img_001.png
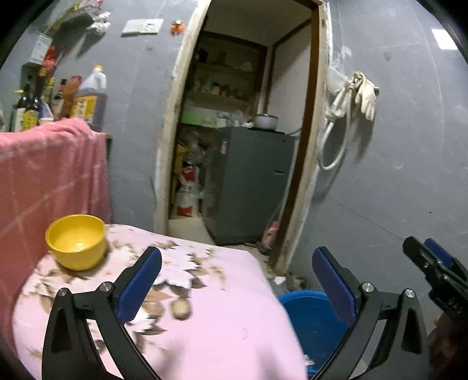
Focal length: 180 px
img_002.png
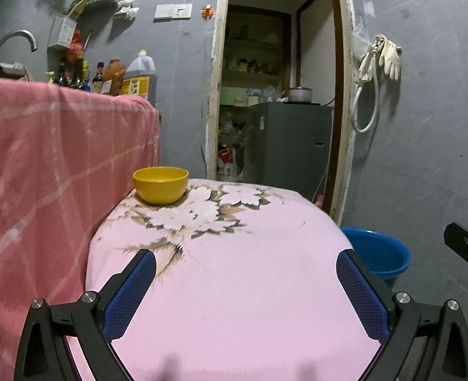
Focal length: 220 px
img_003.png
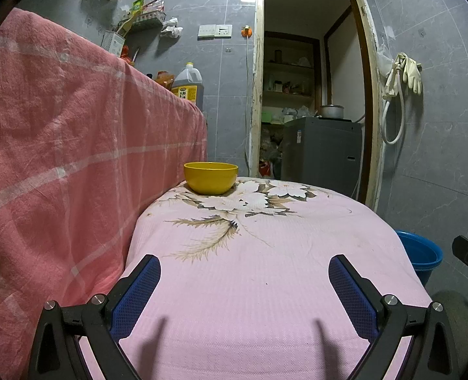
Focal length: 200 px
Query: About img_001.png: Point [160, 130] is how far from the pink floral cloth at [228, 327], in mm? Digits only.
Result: 663
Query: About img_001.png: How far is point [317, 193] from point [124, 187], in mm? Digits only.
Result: 931
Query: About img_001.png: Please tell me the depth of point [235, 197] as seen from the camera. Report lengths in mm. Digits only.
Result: 1185
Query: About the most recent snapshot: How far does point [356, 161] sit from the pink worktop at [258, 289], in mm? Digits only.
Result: 1454
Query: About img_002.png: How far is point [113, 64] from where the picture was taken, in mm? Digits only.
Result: 671
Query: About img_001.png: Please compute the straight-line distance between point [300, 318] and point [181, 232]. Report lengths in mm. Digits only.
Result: 1160
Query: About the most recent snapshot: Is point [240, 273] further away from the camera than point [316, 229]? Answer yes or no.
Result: No.
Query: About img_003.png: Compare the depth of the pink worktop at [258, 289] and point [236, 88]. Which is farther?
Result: point [236, 88]
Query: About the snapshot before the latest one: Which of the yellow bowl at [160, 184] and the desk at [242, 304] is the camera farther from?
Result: yellow bowl
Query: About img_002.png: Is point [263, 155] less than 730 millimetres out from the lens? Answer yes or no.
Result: No.
